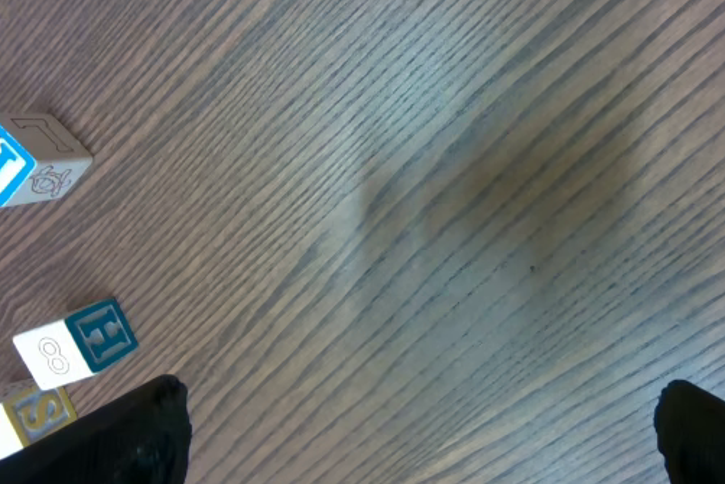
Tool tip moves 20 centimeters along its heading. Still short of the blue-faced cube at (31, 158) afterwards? nope
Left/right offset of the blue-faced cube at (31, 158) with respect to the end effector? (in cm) left 17.7 centimeters
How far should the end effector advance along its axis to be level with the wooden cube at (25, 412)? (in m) ~0.106 meters
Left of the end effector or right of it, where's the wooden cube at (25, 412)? left
